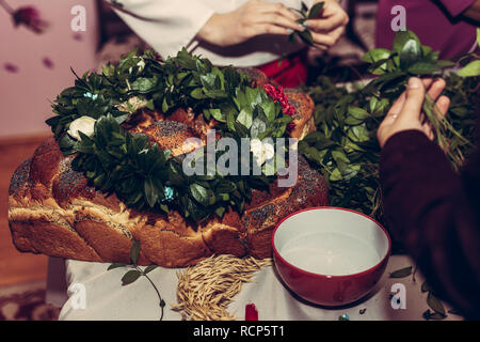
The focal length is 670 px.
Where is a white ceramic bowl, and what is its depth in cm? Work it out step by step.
Position in the image: (331, 254)
Opposite edges: (273, 249), (387, 259)
Size in the image = √((387 - 273)² + (259 - 249)²) = 114 px
Physical size ≈ 13.4 cm
Depth = focal length × physical size / size in the image = 670 × 13.4 / 114 = 78.8 cm
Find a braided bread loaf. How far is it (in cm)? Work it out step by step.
Position in the image: (160, 237)
Opposite edges: (9, 216), (326, 190)
Size in the image = √((326 - 9)² + (216 - 190)²) = 318 px
Physical size ≈ 39.6 cm
Depth = focal length × physical size / size in the image = 670 × 39.6 / 318 = 83.4 cm
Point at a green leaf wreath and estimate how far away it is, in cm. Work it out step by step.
Position in the image: (145, 158)
Opposite edges: (47, 122), (284, 135)
Size in the image = √((284 - 47)² + (135 - 122)²) = 237 px
Physical size ≈ 29.2 cm
Depth = focal length × physical size / size in the image = 670 × 29.2 / 237 = 82.5 cm
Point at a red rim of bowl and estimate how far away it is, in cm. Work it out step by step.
Position in the image: (326, 276)
Opposite edges: (272, 238), (390, 248)
Size in the image = √((390 - 272)² + (248 - 238)²) = 118 px
Physical size ≈ 12.9 cm
Depth = focal length × physical size / size in the image = 670 × 12.9 / 118 = 73.2 cm
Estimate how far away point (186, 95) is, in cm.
87.9
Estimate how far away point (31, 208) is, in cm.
84.4
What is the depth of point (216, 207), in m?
0.797
